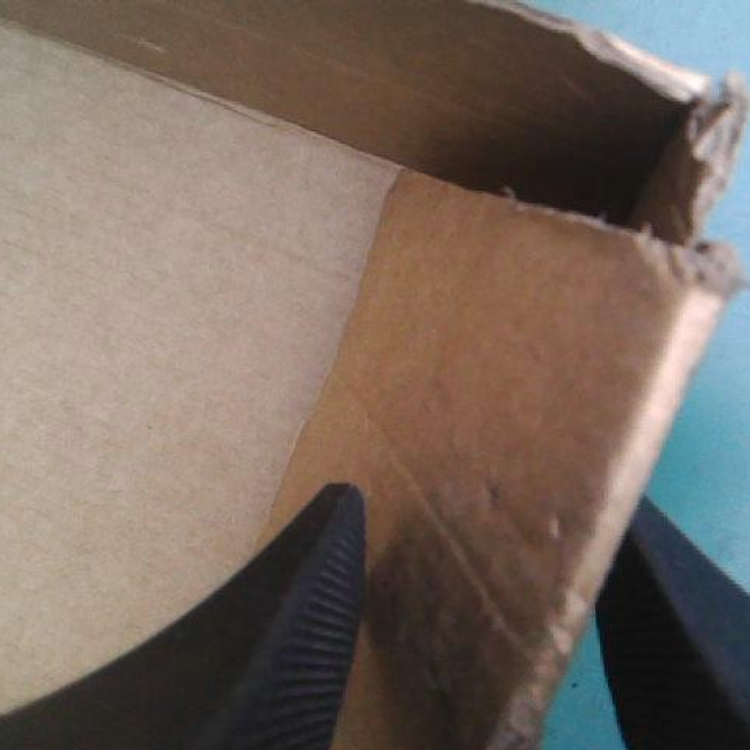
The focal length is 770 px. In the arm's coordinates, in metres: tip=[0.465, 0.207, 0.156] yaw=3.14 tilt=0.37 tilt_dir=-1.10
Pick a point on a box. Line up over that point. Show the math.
Box: at (302, 246)
Spot straight below the gripper: (480, 541)
Error right in the image ≈ -0.055 m
Error up in the image ≈ 0.052 m
Image right, in the arm's axes = (cos(yaw), sin(yaw)) = (cos(3.14), sin(3.14)) = (-1.000, 0.002)
Image up, in the arm's axes = (-sin(yaw), cos(yaw)) = (-0.002, -1.000)
Move = error right × image right + error up × image up = -0.055 × (-1.000, 0.002) + 0.052 × (-0.002, -1.000) = (0.055, -0.052) m
Goal = tip + move = (0.465, 0.207) + (0.055, -0.052) = (0.520, 0.155) m
Length of the move = √(0.055² + (-0.052)²) = 0.076 m
Lined up already (within 0.02 m)? 0.076 ≥ 0.02, so no
